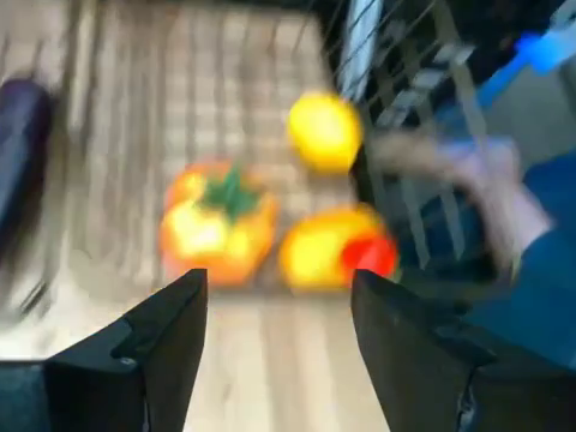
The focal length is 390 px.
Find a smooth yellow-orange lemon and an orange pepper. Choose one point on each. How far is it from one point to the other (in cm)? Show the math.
Smooth yellow-orange lemon: pixel (323, 119), depth: about 29.5 cm
Orange pepper: pixel (220, 220), depth: about 23.8 cm
Gap across the image: about 10.7 cm
Depth gap = 29.5 - 23.8 = 5.7 cm
Total distance = sqrt(gap across the image^2 + depth gap^2) = sqrt(10.7^2 + 5.7^2) = 12.1 cm
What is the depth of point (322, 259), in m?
0.255
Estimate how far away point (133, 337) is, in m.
0.066
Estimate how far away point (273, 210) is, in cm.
26.0
